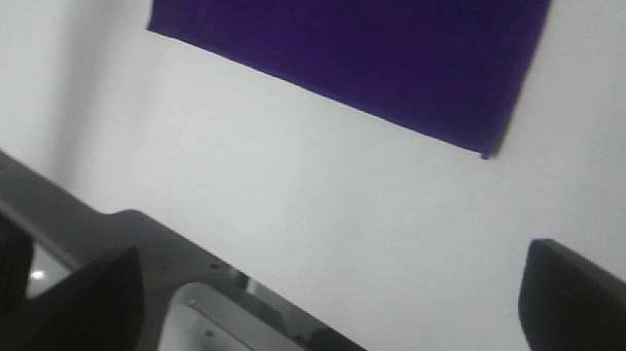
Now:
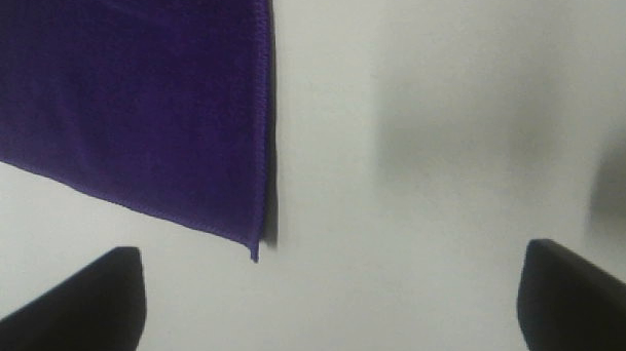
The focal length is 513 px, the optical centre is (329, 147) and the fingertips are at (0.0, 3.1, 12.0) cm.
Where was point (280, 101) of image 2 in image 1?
[537, 57]
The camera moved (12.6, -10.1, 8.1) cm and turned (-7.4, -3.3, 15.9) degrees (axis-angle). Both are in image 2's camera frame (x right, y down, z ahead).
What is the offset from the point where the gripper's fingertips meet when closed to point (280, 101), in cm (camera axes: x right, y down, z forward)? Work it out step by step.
Match in image 1: (537, 57)
Lens distortion: small
Corrected for the turn = (537, 57) rotated by (7.4, 3.3, -15.9) degrees = (536, -78)
Disparity in x = 536 - 280 = 256 px
Pixels from centre = 536 - 329 = 207 px
Depth = (focal length * move right - pixels from centre * move ahead) / disparity = (513 * 12.6 - 207 * 8.1) / 256 = (6463.8 - 1676.7) / 256 = 4787.1 / 256 = 18.7 cm
Right of the camera = (x - centre x) * depth / focal length = (280 - 329) * 18.7 / 513 = -1.8 cm
Down from the camera = (y - centre y) * depth / focal length = (101 - 147) * 18.7 / 513 = -1.7 cm
From the fingertips = (right, down, depth) - fingertips = (-1.8, -1.7, 18.7) - (0.0, 3.1, 12.0) = (-1.8, -4.8, 6.7) cm
Would closing now pinch that exact spot? no
